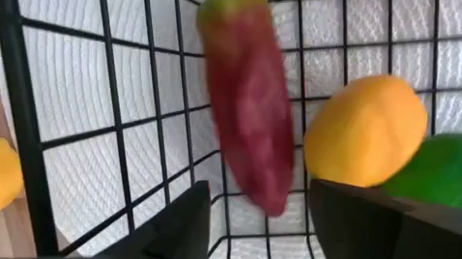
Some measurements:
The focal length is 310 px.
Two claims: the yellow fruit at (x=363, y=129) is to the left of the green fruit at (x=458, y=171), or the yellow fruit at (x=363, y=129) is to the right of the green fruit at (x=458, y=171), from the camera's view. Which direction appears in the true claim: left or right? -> Left
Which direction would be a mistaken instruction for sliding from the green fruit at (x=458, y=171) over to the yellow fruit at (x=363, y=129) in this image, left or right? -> Right
